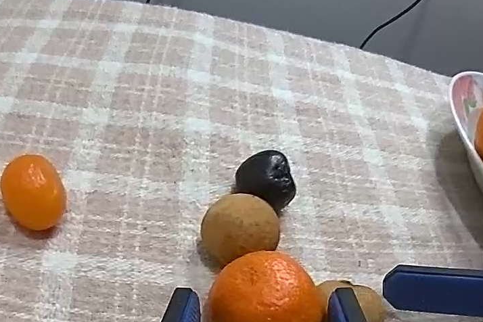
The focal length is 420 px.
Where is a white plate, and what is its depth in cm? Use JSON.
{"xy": [479, 168], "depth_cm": 19.6}
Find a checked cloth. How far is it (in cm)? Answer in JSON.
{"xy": [2, 80], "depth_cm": 17.3}
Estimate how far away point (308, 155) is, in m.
0.21
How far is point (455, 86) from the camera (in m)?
0.25
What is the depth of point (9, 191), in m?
0.12
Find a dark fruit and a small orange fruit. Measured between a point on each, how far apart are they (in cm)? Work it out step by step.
Dark fruit: pixel (266, 178), depth ≈ 16.4 cm
Small orange fruit: pixel (33, 192), depth ≈ 12.6 cm
Offset across the image ≈ 7.9 cm
Depth offset = 16.4 − 12.6 = 3.8 cm
Straight-line distance = √(offset across the image² + depth offset²) = √(7.9² + 3.8²) = 8.8 cm
